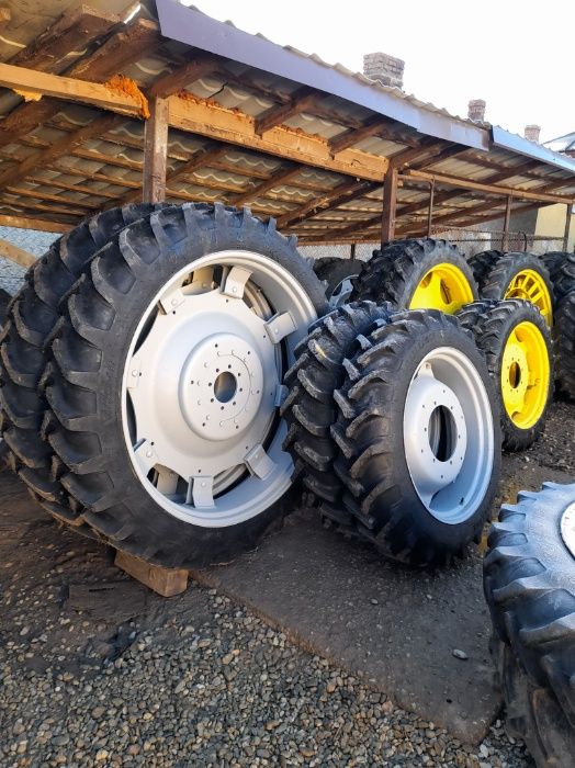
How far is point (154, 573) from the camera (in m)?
2.871
